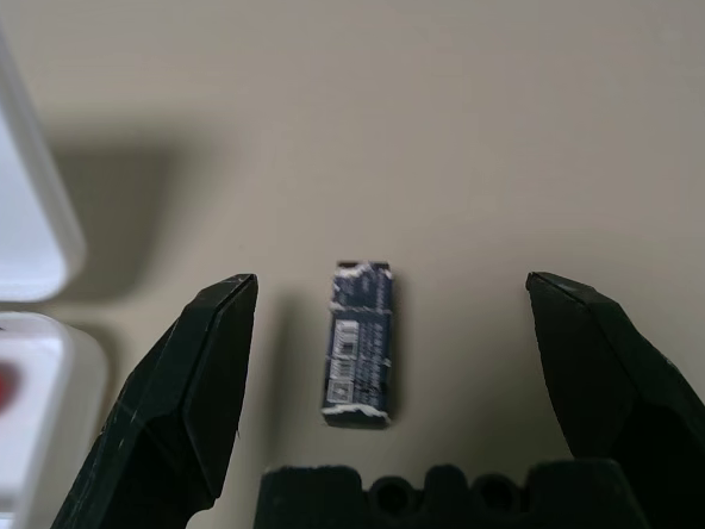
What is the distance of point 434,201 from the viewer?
14.7cm

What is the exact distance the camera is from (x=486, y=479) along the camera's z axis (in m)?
0.06

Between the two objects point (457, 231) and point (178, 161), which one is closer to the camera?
point (457, 231)

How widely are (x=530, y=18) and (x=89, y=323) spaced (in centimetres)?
19.1

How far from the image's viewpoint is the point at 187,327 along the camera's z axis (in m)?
0.09

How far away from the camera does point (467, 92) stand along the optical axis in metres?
0.17

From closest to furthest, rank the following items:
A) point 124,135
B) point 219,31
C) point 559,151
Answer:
point 559,151
point 124,135
point 219,31

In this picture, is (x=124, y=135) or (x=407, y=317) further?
(x=124, y=135)

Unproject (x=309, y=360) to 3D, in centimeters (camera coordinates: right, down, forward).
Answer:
(-1.2, 2.6, 12.8)

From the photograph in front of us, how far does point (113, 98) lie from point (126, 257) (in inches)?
2.99

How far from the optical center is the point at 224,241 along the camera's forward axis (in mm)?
148

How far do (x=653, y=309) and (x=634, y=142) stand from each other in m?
0.06

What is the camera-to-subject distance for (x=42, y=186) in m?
0.11

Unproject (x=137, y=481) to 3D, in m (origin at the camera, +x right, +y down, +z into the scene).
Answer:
(-0.031, 0.032, 0.068)

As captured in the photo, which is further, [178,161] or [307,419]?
[178,161]

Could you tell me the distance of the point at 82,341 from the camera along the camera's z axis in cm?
12.8

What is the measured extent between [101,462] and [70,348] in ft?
0.23

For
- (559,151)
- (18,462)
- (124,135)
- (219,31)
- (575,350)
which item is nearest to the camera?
(575,350)

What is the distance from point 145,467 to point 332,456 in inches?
2.18

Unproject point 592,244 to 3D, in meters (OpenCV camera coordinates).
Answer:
(0.069, -0.006, 0.134)

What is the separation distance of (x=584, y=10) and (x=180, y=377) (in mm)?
196

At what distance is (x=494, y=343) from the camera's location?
0.409 ft

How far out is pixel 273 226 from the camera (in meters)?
0.15
